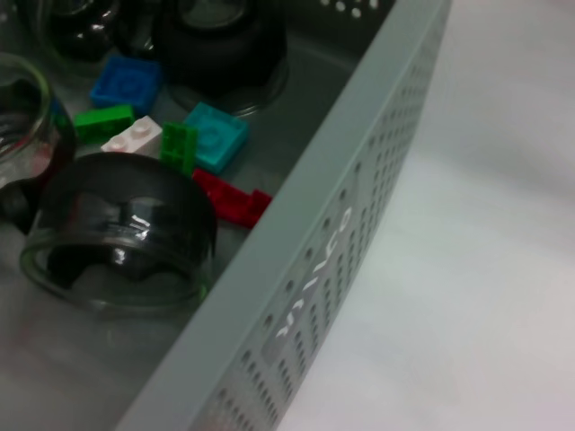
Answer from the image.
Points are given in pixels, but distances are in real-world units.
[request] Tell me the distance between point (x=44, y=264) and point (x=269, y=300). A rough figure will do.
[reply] 16 centimetres
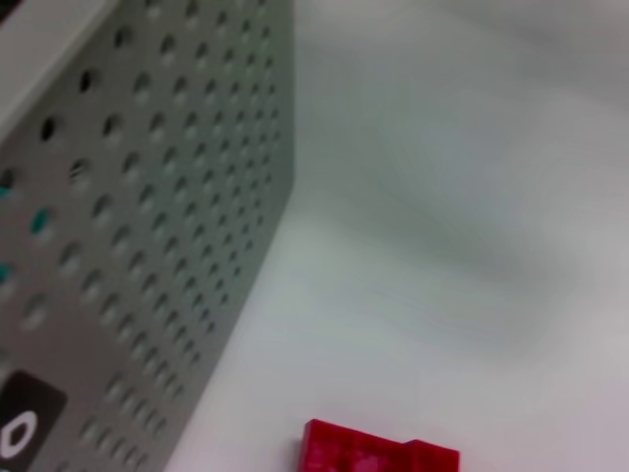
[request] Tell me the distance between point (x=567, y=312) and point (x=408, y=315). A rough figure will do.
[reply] 6 centimetres
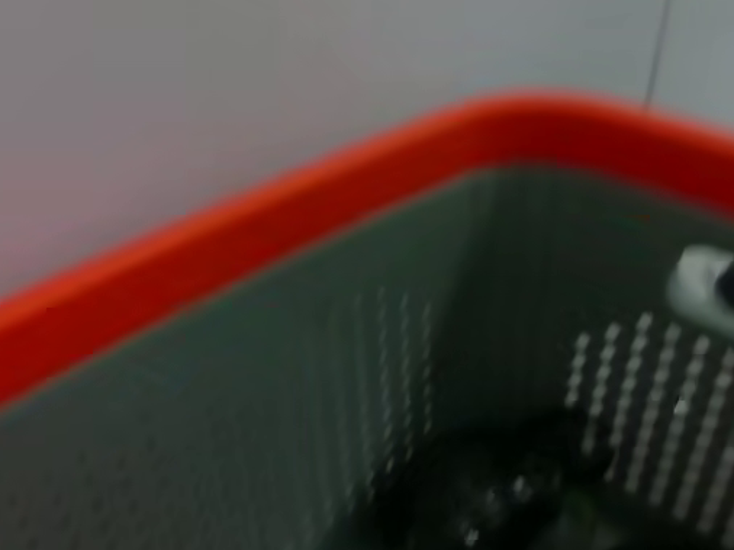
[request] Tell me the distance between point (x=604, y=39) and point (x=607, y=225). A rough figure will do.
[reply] 14 centimetres
